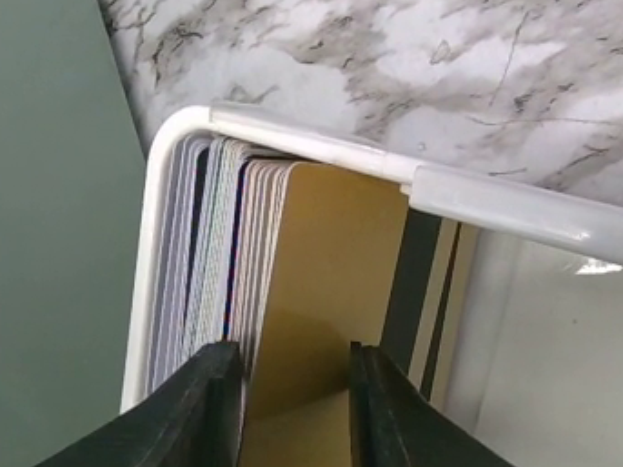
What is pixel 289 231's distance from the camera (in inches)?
5.25

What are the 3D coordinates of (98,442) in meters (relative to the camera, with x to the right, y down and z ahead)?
(-0.027, 0.027, 0.090)

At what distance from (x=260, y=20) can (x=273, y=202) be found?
0.337 feet

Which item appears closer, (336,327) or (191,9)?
(336,327)

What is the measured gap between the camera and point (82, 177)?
216 millimetres

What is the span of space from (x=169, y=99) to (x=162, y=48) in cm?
1.7

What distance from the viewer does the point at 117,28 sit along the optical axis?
256 mm

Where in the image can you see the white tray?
(558, 211)

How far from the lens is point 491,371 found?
17.6cm

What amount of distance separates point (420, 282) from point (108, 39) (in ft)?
0.495

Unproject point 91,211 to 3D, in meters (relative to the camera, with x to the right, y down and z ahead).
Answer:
(-0.065, -0.006, 0.214)

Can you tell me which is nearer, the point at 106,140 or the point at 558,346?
the point at 558,346

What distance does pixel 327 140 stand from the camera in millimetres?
134

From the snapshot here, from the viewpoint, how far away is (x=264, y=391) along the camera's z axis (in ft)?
0.450

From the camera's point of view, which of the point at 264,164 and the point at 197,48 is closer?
the point at 264,164

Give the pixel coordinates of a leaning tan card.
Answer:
(322, 262)

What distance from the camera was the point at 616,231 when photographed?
0.102m

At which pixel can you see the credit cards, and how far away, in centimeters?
(209, 253), 14.4 centimeters

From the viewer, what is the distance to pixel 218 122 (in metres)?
0.145

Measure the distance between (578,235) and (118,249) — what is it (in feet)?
0.491
